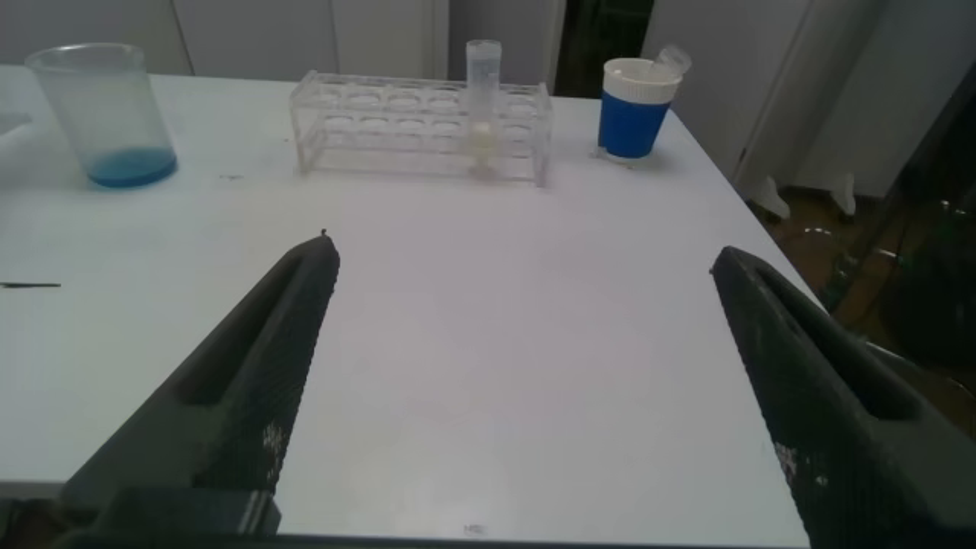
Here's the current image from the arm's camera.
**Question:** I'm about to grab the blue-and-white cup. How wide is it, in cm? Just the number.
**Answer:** 6.7

